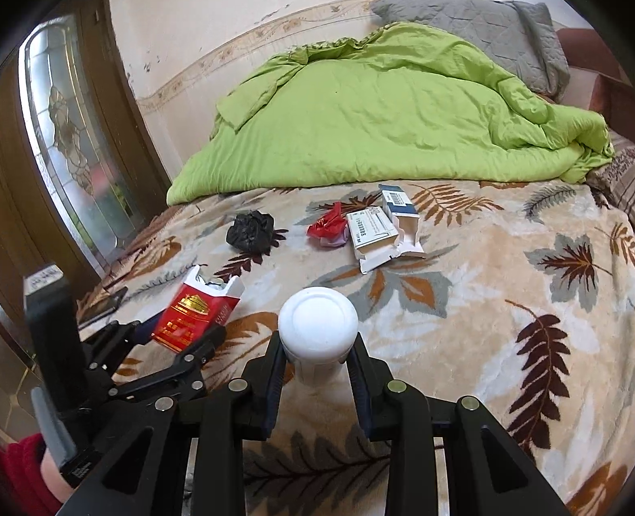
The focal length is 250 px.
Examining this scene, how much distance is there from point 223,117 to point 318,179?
16.28 inches

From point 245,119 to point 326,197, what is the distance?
34.9cm

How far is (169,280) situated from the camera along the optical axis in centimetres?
37.2

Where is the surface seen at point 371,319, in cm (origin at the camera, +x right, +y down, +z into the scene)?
(5.0, 5.5, 21.8)

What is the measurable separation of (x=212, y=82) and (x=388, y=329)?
3.723ft

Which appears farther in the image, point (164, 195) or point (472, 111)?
point (164, 195)

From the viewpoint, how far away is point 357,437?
0.430 ft

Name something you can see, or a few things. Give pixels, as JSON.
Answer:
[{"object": "wooden door", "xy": [68, 136]}]

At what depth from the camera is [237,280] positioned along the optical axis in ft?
0.726

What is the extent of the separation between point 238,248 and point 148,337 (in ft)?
0.662

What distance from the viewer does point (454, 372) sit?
148 millimetres

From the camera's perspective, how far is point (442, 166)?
1.335ft

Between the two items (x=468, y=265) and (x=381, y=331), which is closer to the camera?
(x=381, y=331)

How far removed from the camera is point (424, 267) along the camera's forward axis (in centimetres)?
25.1

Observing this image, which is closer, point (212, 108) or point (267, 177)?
point (267, 177)

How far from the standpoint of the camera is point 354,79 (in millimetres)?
532

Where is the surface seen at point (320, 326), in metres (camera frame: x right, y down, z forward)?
(0.001, 0.027, 0.096)

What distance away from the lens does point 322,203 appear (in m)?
0.452
